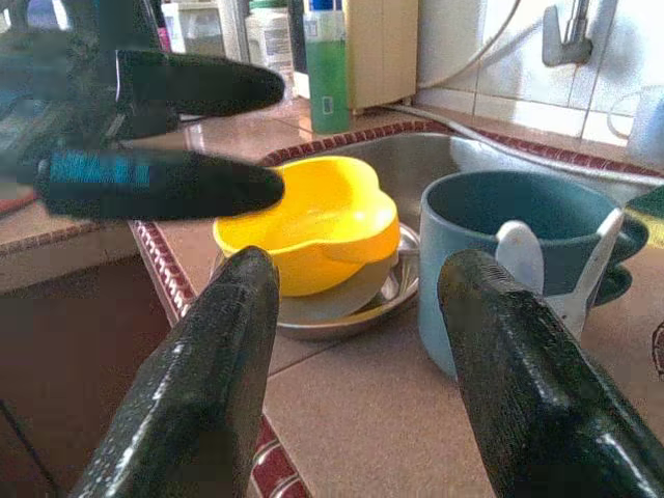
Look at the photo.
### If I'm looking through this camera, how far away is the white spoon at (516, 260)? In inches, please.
about 6.0 in

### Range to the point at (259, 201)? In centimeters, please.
about 14.7 cm

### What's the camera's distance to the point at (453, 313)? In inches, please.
about 3.7 in

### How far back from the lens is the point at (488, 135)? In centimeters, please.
about 60.3 cm

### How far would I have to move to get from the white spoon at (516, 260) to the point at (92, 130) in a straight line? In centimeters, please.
about 16.6 cm

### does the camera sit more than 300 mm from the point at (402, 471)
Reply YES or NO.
NO

